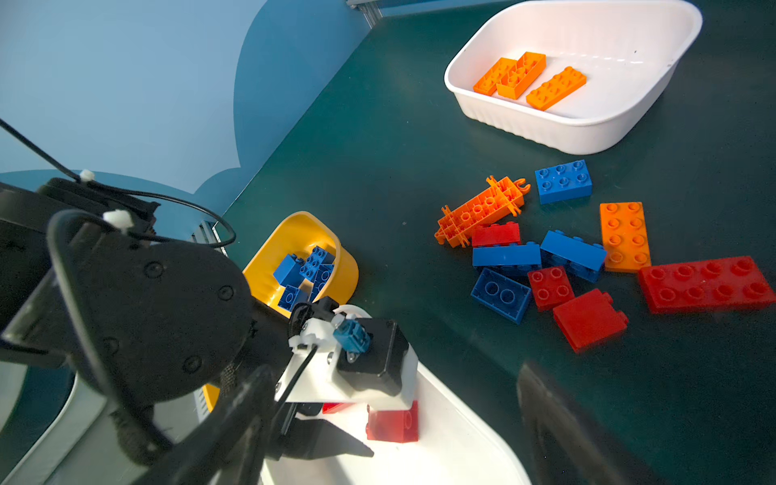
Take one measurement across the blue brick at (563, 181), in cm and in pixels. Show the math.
True size ≈ 3.6 cm
Edges: (560, 165), (567, 199)
Apparent size = √((567 − 560)² + (199 − 165)²) = 35 px
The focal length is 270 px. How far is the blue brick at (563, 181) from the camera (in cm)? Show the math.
Depth = focal length × true size / apparent size = 270 × 3.6 / 35 = 27.8 cm
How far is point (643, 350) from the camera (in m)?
0.217
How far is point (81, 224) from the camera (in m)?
0.134
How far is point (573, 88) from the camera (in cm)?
35.3
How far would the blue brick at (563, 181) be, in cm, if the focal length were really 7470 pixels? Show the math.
Depth = focal length × true size / apparent size = 7470 × 3.6 / 35 = 768.3 cm
